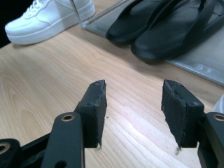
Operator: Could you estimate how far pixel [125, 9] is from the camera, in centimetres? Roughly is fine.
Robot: 38 cm.
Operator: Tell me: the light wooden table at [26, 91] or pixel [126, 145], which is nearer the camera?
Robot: Pixel [126, 145].
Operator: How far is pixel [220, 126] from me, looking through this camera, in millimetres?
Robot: 60 mm.
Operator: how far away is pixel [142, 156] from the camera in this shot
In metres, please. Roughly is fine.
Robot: 0.19 m.
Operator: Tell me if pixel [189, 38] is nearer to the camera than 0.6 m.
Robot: Yes.
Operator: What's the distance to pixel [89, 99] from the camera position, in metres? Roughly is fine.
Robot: 0.08 m.
